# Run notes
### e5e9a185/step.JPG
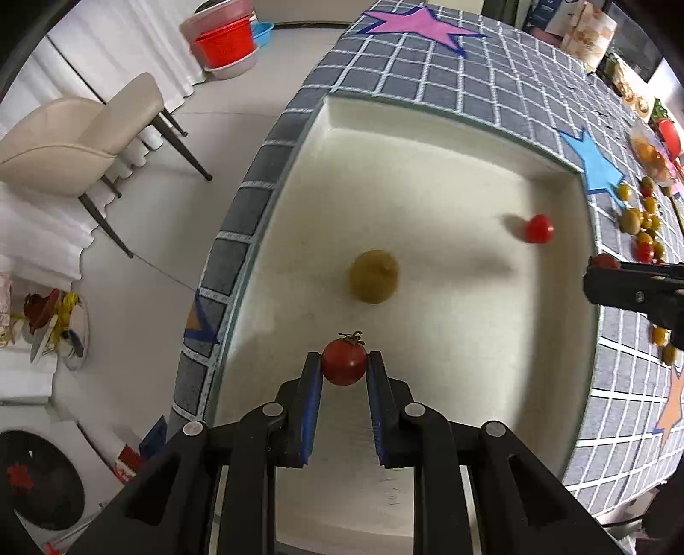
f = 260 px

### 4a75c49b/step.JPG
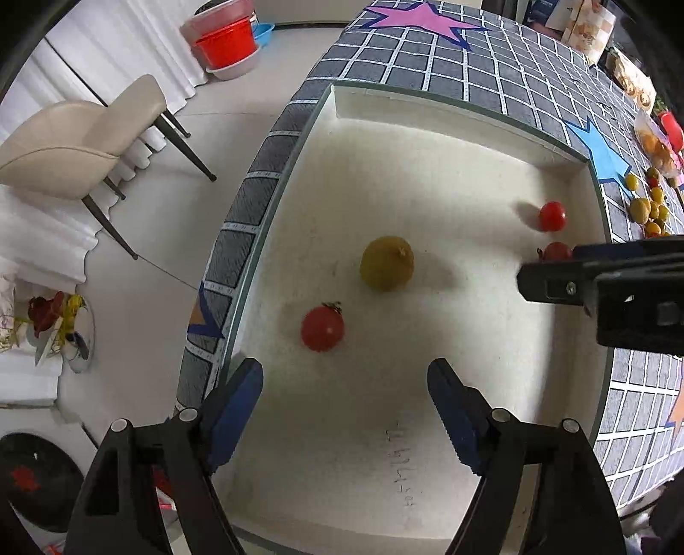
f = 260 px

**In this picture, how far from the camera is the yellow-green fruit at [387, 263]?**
Approx. 0.118m

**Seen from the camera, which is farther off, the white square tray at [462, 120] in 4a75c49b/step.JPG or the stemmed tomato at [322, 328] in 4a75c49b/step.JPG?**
The white square tray

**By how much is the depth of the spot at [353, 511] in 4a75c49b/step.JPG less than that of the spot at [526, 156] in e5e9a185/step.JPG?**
0.031m

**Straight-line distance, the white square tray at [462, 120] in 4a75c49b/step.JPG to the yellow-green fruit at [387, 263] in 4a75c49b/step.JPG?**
Approx. 0.129m

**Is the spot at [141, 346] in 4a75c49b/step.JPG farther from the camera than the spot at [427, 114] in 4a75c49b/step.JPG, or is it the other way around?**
The spot at [141, 346] in 4a75c49b/step.JPG

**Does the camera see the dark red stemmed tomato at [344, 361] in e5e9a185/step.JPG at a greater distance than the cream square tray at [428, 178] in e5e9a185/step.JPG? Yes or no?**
No

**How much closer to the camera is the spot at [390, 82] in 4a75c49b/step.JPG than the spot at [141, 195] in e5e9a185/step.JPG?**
0.680m

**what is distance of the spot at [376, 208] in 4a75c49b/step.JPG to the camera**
Approx. 0.151m

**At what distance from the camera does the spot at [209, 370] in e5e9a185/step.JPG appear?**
Approx. 0.148m

